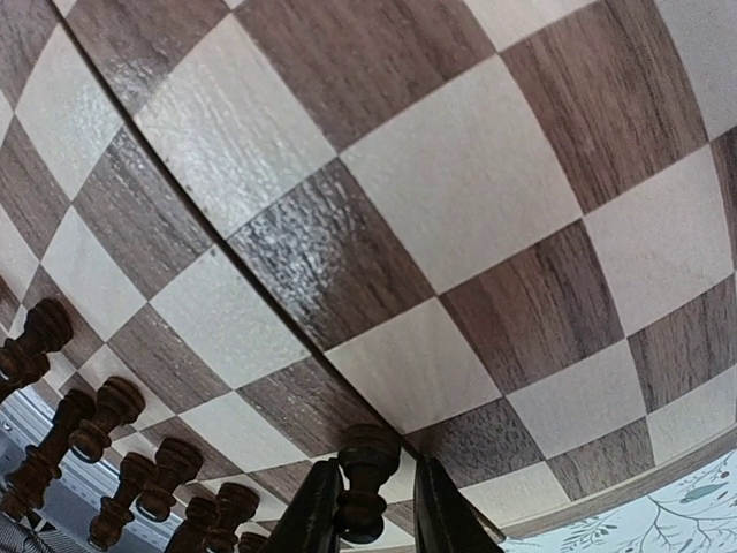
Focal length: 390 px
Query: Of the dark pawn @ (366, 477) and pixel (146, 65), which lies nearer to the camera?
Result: Pixel (146, 65), it seems.
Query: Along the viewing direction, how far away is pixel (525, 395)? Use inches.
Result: It's roughly 3.2 inches from the lens.
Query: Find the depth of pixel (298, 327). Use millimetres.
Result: Looks like 79 millimetres.
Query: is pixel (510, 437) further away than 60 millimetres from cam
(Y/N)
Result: Y
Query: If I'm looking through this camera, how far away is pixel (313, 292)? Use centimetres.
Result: Its depth is about 7.4 centimetres.
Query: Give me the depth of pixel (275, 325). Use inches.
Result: The depth is 3.1 inches.
